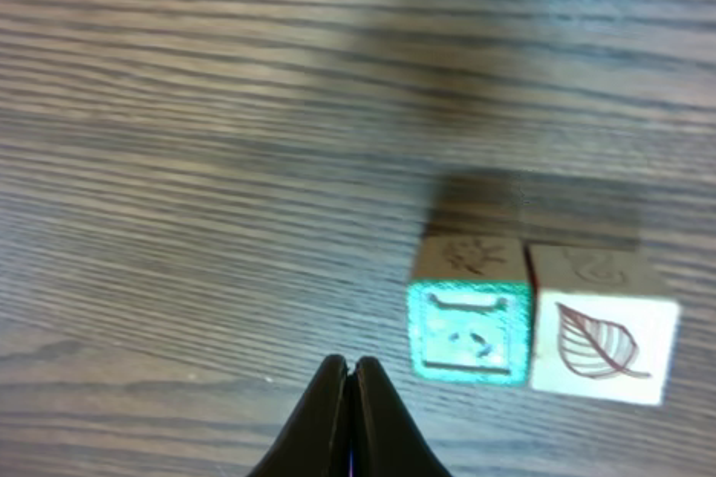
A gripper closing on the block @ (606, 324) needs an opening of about 31 mm.
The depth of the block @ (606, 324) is 115 mm.
